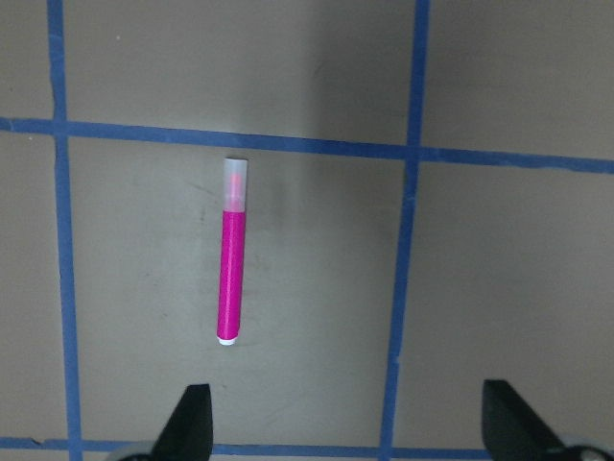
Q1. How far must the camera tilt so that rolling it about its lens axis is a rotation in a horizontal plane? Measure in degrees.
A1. 12 deg

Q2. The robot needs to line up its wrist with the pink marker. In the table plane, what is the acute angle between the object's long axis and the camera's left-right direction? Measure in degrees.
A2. 85 deg

